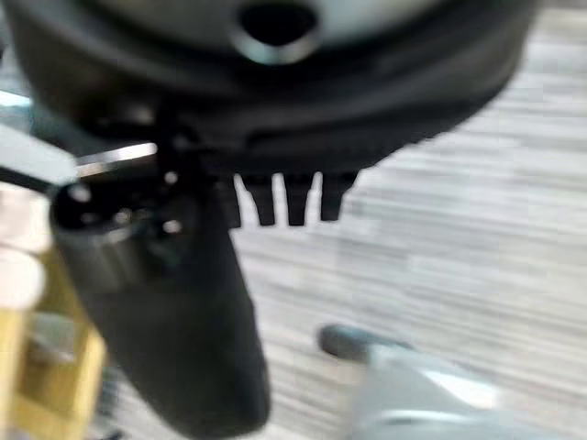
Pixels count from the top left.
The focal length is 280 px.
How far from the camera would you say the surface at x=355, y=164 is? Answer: 7 cm
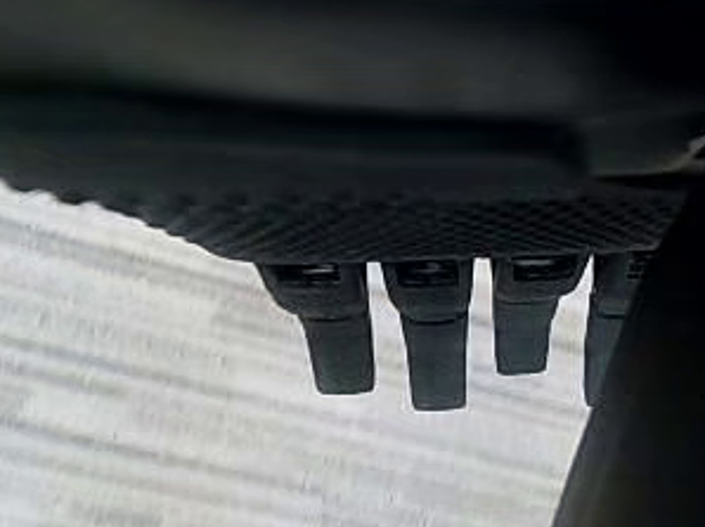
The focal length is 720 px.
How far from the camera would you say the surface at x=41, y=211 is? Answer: 71 cm
